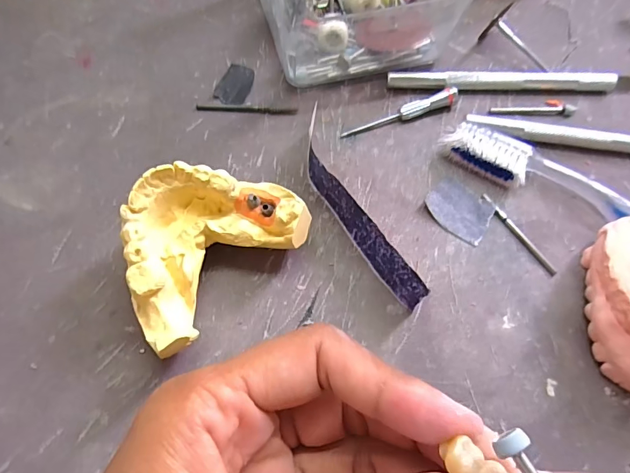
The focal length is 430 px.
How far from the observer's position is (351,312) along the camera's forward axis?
170 millimetres

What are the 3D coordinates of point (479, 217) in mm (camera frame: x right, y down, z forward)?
(72, -8, 188)

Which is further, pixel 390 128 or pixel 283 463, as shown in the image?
pixel 390 128

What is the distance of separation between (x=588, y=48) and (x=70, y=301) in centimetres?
28.4

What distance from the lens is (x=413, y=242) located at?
7.22 inches

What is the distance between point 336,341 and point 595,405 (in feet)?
0.372

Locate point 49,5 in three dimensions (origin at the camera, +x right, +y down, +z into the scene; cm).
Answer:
(-14.6, -12.7, 23.4)

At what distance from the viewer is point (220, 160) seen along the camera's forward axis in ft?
0.644

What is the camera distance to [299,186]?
0.193m

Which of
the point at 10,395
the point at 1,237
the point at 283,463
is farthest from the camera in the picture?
the point at 1,237

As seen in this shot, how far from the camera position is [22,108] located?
204 mm

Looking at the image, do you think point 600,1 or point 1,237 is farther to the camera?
point 600,1

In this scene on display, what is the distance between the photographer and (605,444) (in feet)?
0.504

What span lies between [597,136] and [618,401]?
4.69 inches

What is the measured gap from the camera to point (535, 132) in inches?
7.93

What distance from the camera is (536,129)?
0.201 m

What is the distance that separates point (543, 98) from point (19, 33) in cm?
27.3

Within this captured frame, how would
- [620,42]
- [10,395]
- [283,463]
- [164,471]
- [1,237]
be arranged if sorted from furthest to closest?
[620,42] > [1,237] > [10,395] > [283,463] > [164,471]

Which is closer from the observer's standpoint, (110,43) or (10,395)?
(10,395)

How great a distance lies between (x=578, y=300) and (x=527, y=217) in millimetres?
40

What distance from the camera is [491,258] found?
182mm

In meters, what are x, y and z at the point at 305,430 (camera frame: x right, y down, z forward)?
(-0.003, 0.058, 0.127)
